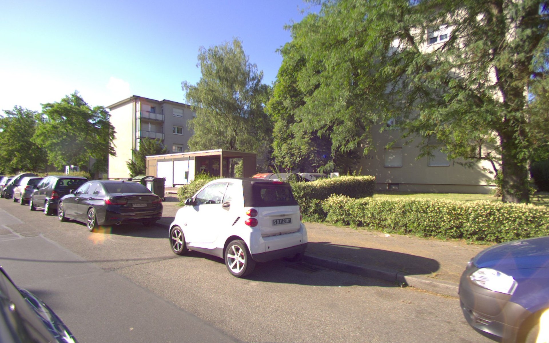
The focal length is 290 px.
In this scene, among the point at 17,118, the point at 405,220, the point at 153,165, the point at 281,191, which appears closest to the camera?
the point at 281,191

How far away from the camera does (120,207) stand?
7.80m

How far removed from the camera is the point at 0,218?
34.4ft

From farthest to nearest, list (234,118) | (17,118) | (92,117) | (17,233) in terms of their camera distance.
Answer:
(17,118) → (92,117) → (234,118) → (17,233)

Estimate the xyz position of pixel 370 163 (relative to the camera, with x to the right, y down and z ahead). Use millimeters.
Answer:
(7949, -510, 22545)

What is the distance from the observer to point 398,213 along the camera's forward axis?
7218mm

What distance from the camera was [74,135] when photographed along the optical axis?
118 ft

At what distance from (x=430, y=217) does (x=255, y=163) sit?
16316 millimetres

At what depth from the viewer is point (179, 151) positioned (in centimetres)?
4376

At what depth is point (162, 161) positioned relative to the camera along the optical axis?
24.7 m

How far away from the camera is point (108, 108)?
44.6 metres

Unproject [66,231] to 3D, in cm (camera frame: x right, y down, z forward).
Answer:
(-577, 168, 806)

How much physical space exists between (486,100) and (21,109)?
81.9m

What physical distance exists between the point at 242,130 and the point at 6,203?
17909mm

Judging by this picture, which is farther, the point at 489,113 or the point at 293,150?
the point at 293,150

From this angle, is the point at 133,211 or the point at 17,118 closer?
the point at 133,211

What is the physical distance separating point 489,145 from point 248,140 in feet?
71.1

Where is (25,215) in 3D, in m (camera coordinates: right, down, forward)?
(-9.84, 1.76, 11.47)

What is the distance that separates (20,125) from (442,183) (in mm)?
76808

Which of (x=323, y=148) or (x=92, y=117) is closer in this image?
(x=323, y=148)

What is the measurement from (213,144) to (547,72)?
1029 inches

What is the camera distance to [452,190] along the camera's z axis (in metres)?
19.0

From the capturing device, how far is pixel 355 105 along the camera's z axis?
8.47 meters
